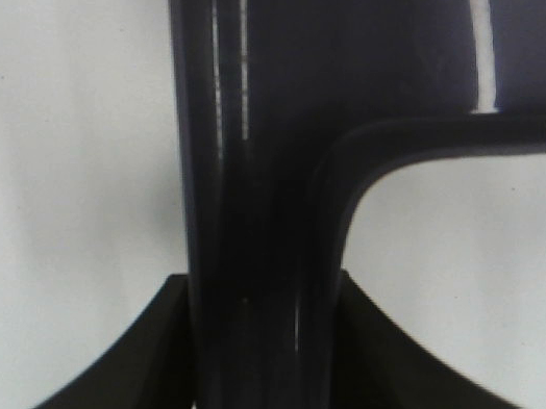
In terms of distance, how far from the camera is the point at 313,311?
135mm

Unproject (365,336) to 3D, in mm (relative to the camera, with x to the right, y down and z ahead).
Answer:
(16, 23, 92)

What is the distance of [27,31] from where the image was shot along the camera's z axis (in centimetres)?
16.2

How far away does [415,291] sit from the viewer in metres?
0.196

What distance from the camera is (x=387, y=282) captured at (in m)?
0.194

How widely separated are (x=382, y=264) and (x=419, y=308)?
23 mm

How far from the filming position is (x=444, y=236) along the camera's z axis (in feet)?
0.625

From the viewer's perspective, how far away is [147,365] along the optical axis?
0.080 meters

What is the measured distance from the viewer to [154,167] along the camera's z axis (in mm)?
177

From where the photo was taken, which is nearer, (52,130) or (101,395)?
(101,395)

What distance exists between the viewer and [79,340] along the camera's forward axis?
194 mm

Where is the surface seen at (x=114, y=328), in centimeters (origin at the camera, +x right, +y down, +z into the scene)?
(-5.9, 4.6, 19.3)

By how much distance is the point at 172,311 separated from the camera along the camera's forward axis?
98 millimetres

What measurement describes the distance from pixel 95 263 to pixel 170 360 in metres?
0.105

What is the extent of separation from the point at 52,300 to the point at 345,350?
12.9 cm

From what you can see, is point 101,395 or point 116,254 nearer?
point 101,395

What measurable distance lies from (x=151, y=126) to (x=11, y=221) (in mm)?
60

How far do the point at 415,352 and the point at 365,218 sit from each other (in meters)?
0.101

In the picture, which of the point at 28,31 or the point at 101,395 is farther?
the point at 28,31

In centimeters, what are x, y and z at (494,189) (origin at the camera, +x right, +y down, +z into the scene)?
(7.8, -0.5, 18.7)
